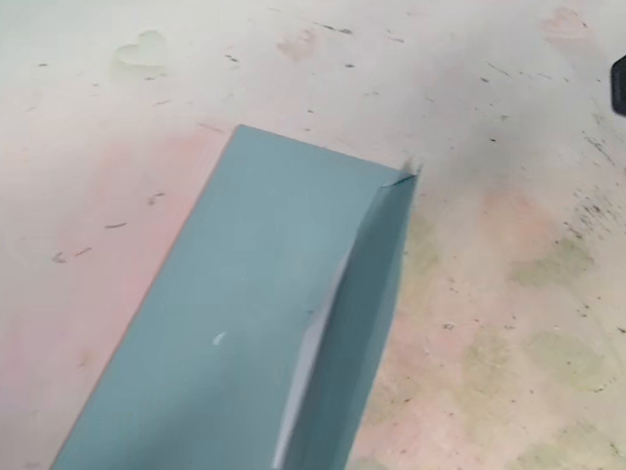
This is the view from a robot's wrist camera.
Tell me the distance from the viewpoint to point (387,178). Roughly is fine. Point (387,178) sits about 334 mm away.
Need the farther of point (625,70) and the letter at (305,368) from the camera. The letter at (305,368), I'd say.
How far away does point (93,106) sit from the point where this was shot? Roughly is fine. I'd estimate 364 mm.
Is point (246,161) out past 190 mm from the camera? Yes.
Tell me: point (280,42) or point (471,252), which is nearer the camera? The nearer one is point (471,252).
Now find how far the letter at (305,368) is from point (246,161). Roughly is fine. About 124 mm apart.
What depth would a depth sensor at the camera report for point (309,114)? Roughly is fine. Estimated at 358 mm.
